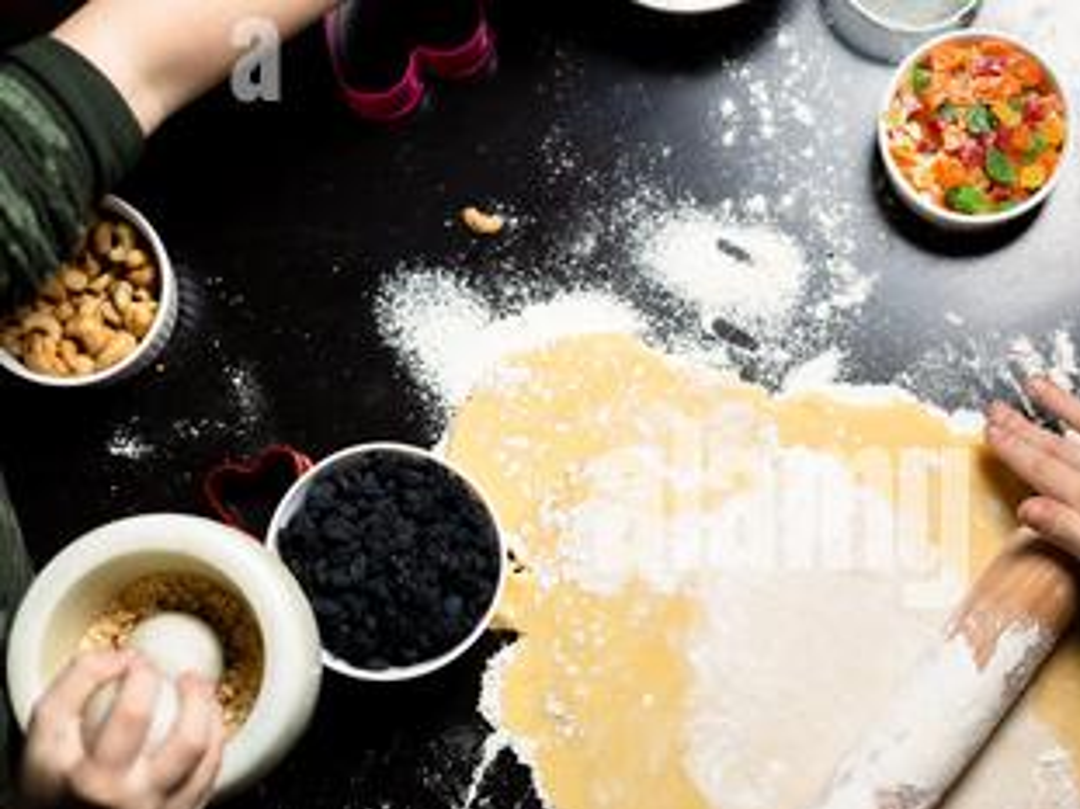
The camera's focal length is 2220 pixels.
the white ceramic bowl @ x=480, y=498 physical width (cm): 11.1
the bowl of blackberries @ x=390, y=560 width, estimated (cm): 11.0
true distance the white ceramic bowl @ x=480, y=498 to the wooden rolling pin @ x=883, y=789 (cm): 23.2
